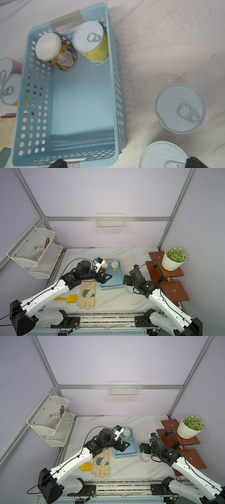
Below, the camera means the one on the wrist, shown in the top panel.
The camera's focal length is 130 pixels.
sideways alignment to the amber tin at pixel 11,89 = left: 285 mm
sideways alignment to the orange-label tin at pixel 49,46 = left: 176 mm
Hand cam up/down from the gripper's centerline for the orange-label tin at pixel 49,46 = up
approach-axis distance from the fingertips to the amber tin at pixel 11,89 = 218 mm
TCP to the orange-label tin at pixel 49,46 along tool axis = 237 mm
